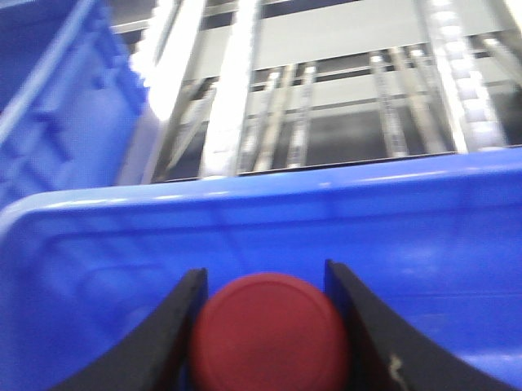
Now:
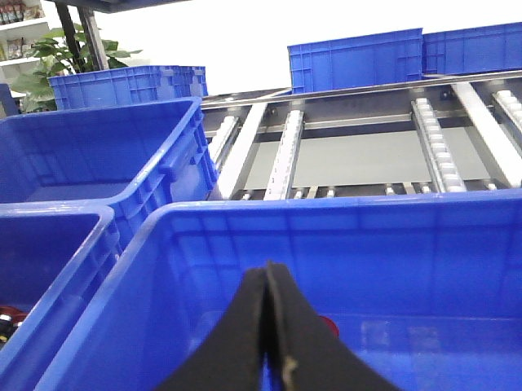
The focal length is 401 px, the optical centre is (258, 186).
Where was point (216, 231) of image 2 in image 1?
[110, 232]
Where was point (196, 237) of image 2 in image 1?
[85, 239]
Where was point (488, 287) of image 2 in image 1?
out of view
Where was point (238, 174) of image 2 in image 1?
[176, 88]
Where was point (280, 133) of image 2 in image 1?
[233, 14]
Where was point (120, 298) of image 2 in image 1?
out of view
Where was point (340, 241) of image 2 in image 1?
[303, 233]
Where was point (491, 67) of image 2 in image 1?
out of view
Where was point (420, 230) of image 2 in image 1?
[432, 215]
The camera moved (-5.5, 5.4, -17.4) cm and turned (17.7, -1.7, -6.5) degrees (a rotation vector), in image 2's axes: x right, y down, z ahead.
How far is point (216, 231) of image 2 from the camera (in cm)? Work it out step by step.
In image 1: (110, 232)
Lens distortion: small
Without the rotation = (110, 232) rotated by (-17.7, 1.7, 6.5) degrees = (100, 346)
Disparity in x = 100 - 216 = -116 px
Pixels from centre = 100 - 258 = -158 px
Depth = (focal length * move right - pixels from centre * move ahead) / disparity = (401 * (-5.5) - (-158) * (-17.4)) / (-116) = (-2205.5 - 2749.2) / (-116) = -4954.7 / (-116) = 42.7 cm
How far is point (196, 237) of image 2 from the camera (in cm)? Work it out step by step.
In image 1: (85, 239)
Lens distortion: small
Without the rotation = (85, 239) rotated by (-17.7, 1.7, 6.5) degrees = (72, 351)
Disparity in x = 72 - 196 = -124 px
Pixels from centre = 72 - 258 = -186 px
Depth = (focal length * move right - pixels from centre * move ahead) / disparity = (401 * (-5.5) - (-186) * (-17.4)) / (-124) = (-2205.5 - 3236.4) / (-124) = -5441.9 / (-124) = 43.9 cm
